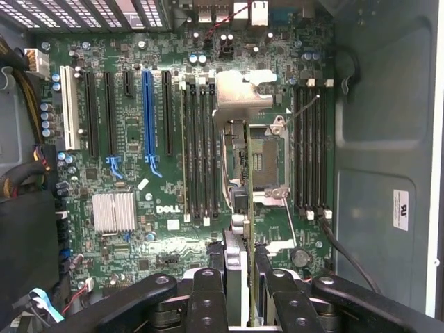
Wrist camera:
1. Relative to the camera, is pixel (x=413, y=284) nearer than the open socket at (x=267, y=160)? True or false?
true
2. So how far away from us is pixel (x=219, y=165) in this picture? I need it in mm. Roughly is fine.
305
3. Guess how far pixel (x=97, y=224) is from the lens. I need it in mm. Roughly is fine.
296
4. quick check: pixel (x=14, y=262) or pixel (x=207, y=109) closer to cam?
pixel (x=14, y=262)
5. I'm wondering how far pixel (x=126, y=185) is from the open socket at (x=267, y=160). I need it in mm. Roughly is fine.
160
